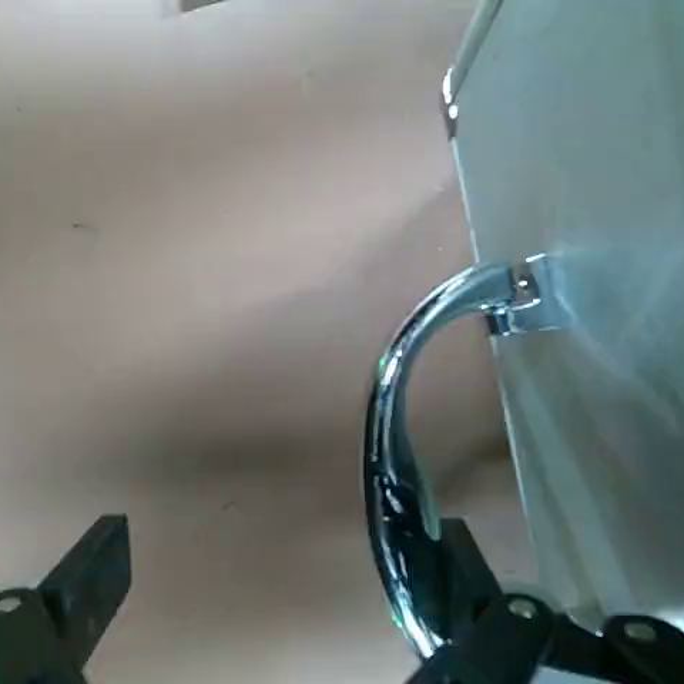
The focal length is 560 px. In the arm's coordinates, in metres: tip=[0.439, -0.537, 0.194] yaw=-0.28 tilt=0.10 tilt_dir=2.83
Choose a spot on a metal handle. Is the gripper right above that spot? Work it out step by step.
Metal handle: pixel (403, 523)
Going straight down, the gripper lands at: (335, 392)
Offset right in the image ≈ 0.033 m
Offset up in the image ≈ 0.004 m
Image right, in the arm's axes = (cos(yaw), sin(yaw)) = (cos(-0.28), sin(-0.28)) = (0.961, -0.276)
Image up, in the arm's axes = (-sin(yaw), cos(yaw)) = (0.276, 0.961)
Move = offset right × image right + offset up × image up = 0.033 × (0.961, -0.276) + 0.004 × (0.276, 0.961) = (0.033, -0.005) m
Target = tip + move = (0.439, -0.537) + (0.033, -0.005) = (0.472, -0.542) m
Distance to move = √(0.033² + (-0.005)²) = 0.033 m
Lined up (within 0.02 m)? 0.033 ≥ 0.02, so no
